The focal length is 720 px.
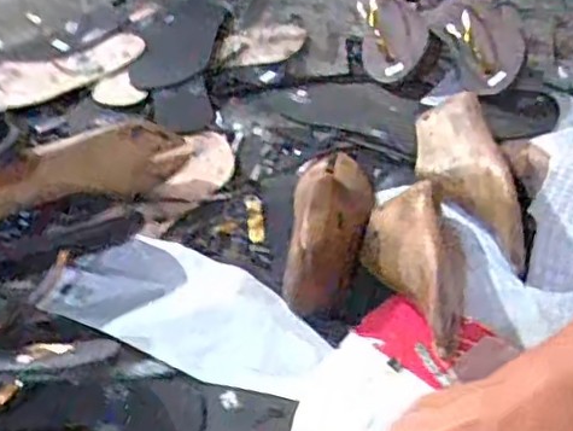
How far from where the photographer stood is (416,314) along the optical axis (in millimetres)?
647

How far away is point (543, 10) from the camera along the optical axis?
45.13 inches

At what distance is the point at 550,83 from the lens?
97.2cm

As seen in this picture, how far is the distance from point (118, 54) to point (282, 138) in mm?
261

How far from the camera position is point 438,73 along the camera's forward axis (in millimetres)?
1006

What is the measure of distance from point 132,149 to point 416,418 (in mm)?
483

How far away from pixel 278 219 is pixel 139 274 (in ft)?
0.54

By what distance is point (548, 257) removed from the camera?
0.72 m

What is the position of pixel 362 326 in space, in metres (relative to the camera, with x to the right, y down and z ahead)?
(0.068, 0.100, 0.644)

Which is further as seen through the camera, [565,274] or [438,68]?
[438,68]

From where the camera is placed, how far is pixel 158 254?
718 millimetres

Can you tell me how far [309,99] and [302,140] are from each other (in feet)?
0.26

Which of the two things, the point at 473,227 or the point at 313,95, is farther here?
the point at 313,95

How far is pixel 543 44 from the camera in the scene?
1.07 m

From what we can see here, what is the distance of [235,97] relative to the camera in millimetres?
932

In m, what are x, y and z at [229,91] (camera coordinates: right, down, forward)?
(-0.073, -0.160, 0.938)

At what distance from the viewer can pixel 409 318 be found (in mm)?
648

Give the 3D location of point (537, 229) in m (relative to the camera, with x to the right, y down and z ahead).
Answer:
(0.264, 0.015, 0.750)

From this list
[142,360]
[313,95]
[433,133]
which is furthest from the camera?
[313,95]

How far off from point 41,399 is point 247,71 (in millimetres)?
549

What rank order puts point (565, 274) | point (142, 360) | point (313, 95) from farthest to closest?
point (313, 95) → point (565, 274) → point (142, 360)

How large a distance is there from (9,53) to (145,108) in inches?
8.34

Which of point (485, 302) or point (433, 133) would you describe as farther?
point (433, 133)
